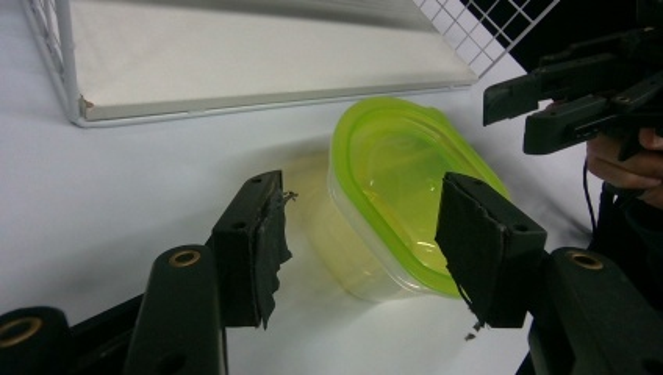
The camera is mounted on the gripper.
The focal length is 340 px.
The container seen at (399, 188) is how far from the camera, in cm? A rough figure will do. 16 cm
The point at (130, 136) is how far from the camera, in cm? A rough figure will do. 16 cm
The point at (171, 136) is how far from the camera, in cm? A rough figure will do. 17 cm
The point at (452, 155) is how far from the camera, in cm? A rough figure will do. 18 cm
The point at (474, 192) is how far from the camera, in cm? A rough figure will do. 9 cm
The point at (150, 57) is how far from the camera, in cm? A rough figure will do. 18 cm
